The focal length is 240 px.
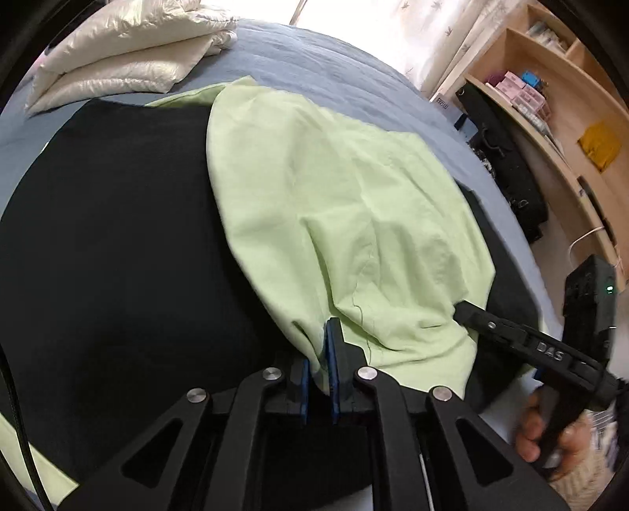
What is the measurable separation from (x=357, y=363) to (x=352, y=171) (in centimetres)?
15.0

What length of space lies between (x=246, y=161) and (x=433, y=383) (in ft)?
0.59

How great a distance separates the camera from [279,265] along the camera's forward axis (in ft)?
0.37

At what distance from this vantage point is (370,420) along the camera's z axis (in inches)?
2.44

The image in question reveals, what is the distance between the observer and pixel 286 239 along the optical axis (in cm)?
12.0

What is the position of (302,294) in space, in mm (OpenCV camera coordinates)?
(-5, 12, 111)

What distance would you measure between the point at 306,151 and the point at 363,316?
0.402 feet

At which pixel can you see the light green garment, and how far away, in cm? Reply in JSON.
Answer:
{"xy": [334, 204], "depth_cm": 15.7}

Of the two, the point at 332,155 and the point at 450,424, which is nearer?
the point at 450,424

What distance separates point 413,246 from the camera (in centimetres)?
16.5

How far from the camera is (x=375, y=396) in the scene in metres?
0.06

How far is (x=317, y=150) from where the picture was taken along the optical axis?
0.17 m

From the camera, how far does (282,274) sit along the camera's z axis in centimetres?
11.1

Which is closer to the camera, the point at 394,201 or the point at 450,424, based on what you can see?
the point at 450,424

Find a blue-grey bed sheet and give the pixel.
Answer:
[315, 67]

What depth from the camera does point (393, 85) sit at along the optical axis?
616 millimetres

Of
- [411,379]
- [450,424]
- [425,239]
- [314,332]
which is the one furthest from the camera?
[425,239]

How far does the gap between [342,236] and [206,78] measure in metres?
0.32

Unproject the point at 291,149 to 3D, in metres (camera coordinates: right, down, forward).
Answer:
(-0.015, -0.080, 0.150)
